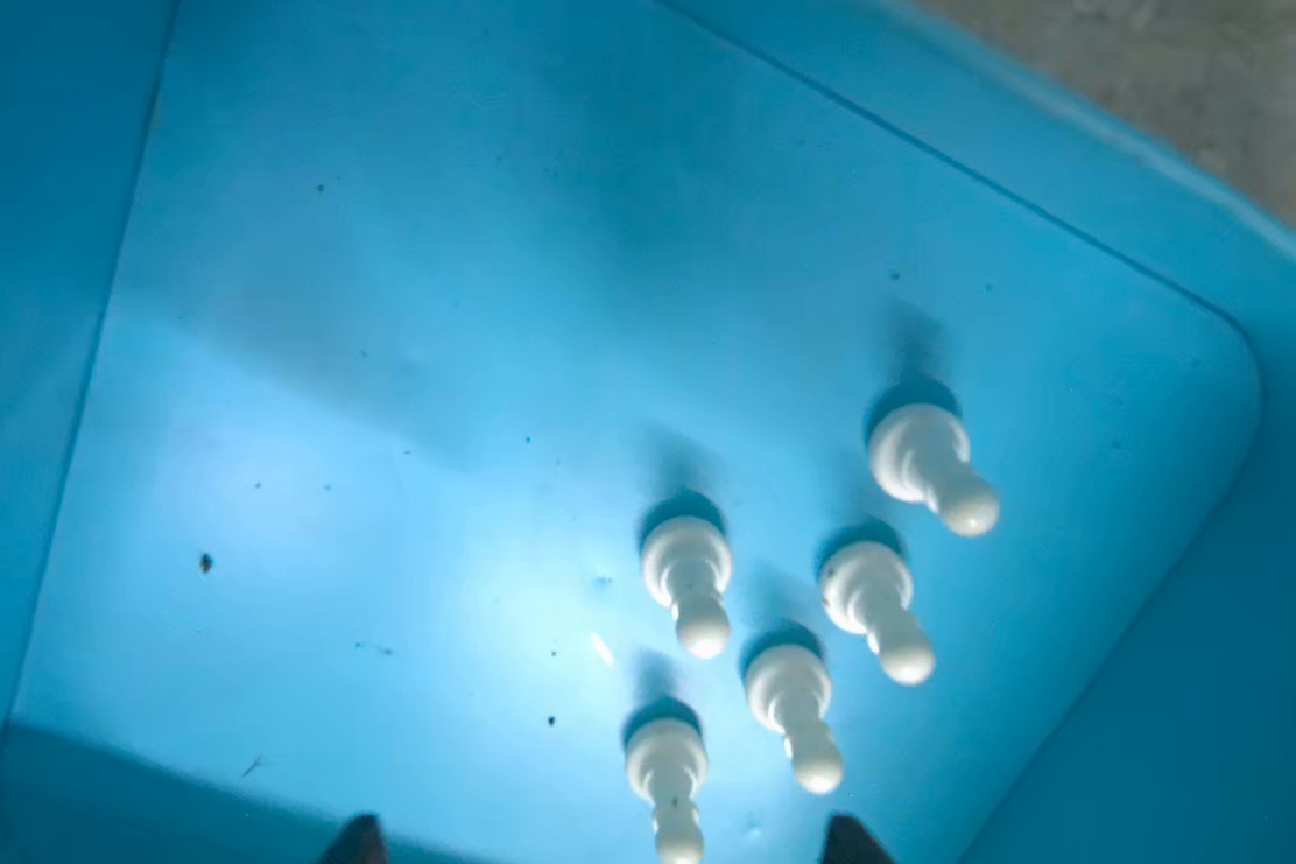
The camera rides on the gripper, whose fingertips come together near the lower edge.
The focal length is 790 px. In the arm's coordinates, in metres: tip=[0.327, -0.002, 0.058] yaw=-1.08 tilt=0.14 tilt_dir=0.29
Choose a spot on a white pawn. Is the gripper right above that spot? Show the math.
White pawn: at (915, 447)
Where the gripper would land: (585, 610)
Offset right in the picture ≈ 0.053 m
Offset up in the picture ≈ 0.031 m
Picture right, in the arm's axes = (cos(yaw), sin(yaw)) = (cos(-1.08), sin(-1.08)) = (0.471, -0.882)
Picture up, in the arm's axes = (-sin(yaw), cos(yaw)) = (0.882, 0.471)
Move = offset right × picture right + offset up × picture up = 0.053 × (0.471, -0.882) + 0.031 × (0.882, 0.471) = (0.052, -0.032) m
Target = tip + move = (0.327, -0.002) + (0.052, -0.032) = (0.379, -0.034) m
Distance to move = √(0.052² + (-0.032)²) = 0.061 m
Lined up (within 0.02 m)? 0.061 ≥ 0.02, so no
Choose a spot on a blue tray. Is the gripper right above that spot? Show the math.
Blue tray: at (387, 203)
Where the gripper would land: (585, 610)
Offset right in the picture ≈ -0.029 m
Offset up in the picture ≈ 0.067 m
Picture right, in the arm's axes = (cos(yaw), sin(yaw)) = (cos(-1.08), sin(-1.08)) = (0.471, -0.882)
Picture up, in the arm's axes = (-sin(yaw), cos(yaw)) = (0.882, 0.471)
Move = offset right × picture right + offset up × picture up = -0.029 × (0.471, -0.882) + 0.067 × (0.882, 0.471) = (0.045, 0.057) m
Target = tip + move = (0.327, -0.002) + (0.045, 0.057) = (0.372, 0.055) m
Distance to move = √(0.045² + 0.057²) = 0.073 m
Lined up (within 0.02 m)? 0.073 ≥ 0.02, so no
